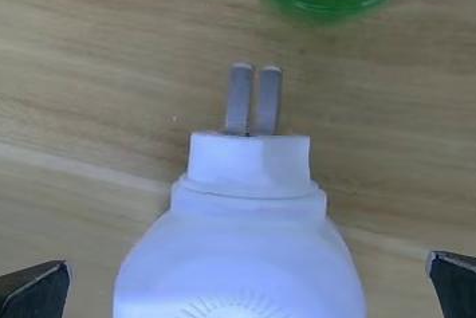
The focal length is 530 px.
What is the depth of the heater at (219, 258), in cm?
11.0
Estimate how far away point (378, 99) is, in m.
0.138
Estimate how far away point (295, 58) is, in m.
0.138
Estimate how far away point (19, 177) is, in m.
0.158
